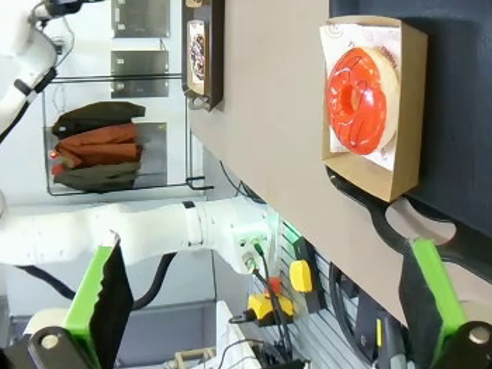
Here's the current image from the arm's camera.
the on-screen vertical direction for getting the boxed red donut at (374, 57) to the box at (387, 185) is down
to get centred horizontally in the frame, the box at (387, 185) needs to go left.
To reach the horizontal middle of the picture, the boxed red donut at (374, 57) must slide left.
